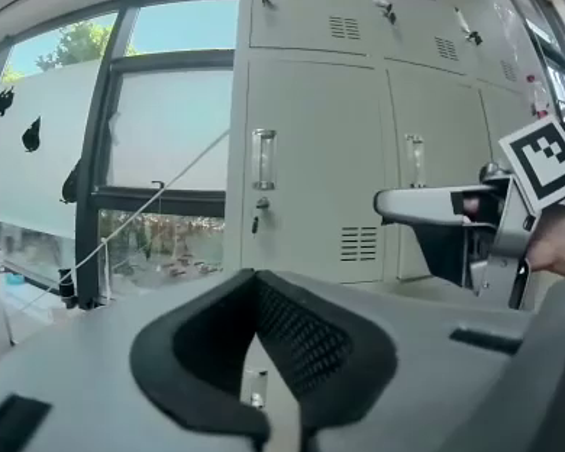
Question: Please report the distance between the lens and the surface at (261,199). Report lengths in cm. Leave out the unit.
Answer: 36.8

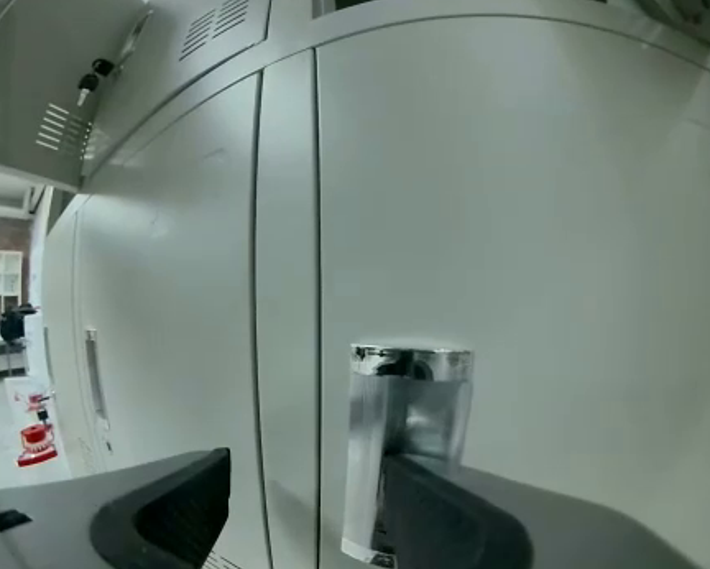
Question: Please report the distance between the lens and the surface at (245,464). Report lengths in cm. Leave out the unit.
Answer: 9.5

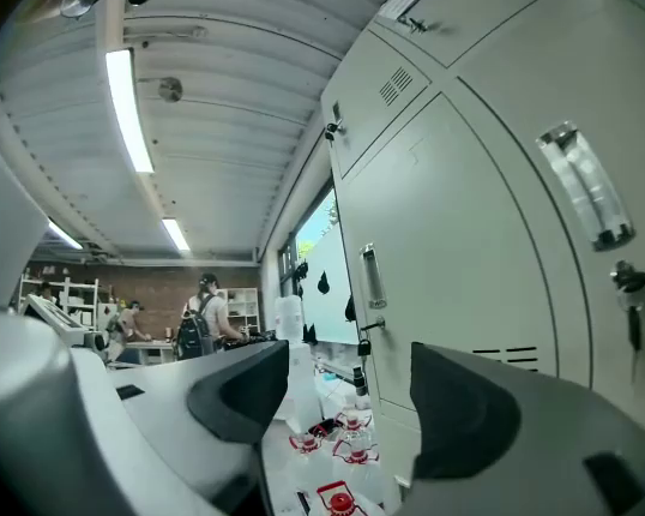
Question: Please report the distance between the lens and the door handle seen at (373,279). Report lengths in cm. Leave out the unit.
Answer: 28.7

